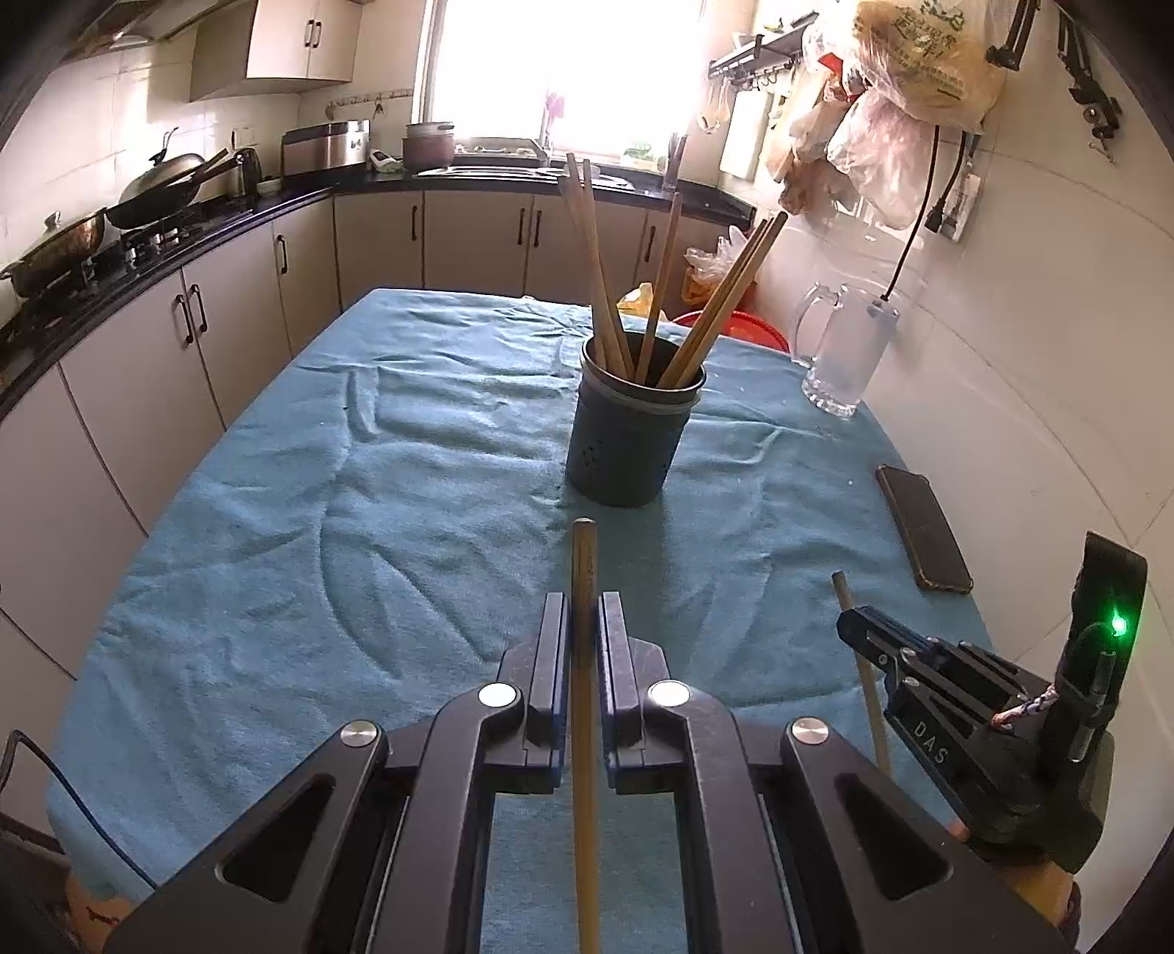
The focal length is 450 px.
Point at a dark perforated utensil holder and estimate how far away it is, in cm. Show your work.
Pixel: (625, 435)
Edge pixels: (575, 415), (678, 443)
Size in pixels = sqrt((678 - 575)^2 + (443 - 415)^2) = 107 px
Actual size: about 7.1 cm
Distance from the camera = focal length * actual size / size in pixels = 450 * 7.1 / 107 = 29.9 cm
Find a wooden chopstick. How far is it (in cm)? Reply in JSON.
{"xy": [674, 216], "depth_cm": 29.9}
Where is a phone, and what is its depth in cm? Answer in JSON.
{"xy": [935, 558], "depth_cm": 32.8}
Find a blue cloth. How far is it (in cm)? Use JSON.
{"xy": [356, 555], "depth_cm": 25.7}
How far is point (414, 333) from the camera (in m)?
0.47
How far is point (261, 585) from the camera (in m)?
0.23
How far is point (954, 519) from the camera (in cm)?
45.5
